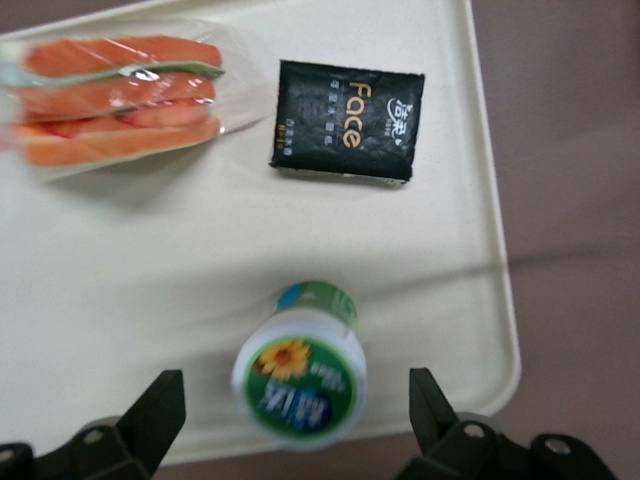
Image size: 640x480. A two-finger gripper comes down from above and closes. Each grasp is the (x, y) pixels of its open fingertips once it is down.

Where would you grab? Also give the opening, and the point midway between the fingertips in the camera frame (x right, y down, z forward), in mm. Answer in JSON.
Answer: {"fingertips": [[338, 196], [354, 57]], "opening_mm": 75, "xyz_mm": [12, -62, 212]}

